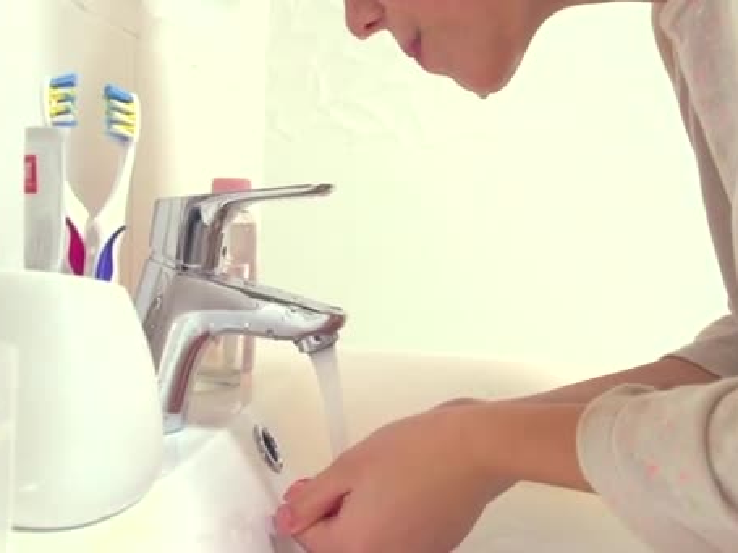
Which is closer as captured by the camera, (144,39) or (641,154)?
(144,39)

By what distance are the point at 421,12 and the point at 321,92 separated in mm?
612

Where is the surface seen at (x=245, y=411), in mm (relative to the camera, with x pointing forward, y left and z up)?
(585, 75, -82)

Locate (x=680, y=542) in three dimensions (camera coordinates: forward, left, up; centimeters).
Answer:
(38, -12, -10)

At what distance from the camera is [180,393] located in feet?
1.70

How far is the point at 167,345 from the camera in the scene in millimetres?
508

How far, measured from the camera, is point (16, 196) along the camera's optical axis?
1.67 ft

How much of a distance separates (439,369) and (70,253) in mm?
363

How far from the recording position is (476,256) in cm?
112

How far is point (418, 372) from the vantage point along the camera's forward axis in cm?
74

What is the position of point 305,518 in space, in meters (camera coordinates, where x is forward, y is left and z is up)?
(0.47, 0.03, -0.12)

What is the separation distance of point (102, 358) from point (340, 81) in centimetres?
78

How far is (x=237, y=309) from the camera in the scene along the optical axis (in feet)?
1.64

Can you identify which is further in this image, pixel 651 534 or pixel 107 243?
pixel 107 243

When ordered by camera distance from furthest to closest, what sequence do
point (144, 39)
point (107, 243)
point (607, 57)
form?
point (607, 57) → point (144, 39) → point (107, 243)

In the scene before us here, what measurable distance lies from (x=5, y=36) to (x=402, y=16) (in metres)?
0.21

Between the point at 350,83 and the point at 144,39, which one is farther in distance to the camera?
the point at 350,83

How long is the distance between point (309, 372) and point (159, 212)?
0.24 metres

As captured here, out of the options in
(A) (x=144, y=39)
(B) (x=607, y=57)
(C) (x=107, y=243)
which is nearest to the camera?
(C) (x=107, y=243)

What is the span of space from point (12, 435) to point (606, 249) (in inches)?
34.4

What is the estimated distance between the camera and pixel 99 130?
60 cm

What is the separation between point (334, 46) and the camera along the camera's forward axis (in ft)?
3.63

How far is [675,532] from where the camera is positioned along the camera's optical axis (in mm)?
376
